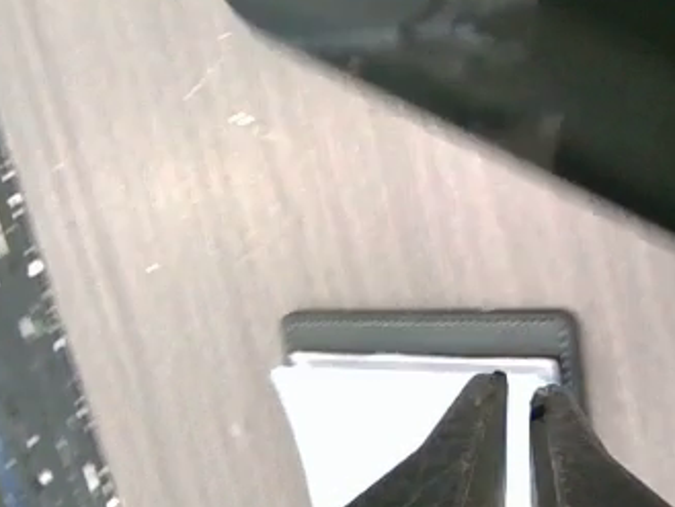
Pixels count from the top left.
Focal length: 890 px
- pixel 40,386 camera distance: 39 cm
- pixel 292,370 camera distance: 29 cm
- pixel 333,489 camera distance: 30 cm
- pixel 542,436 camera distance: 11 cm
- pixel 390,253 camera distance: 28 cm
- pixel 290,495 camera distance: 33 cm
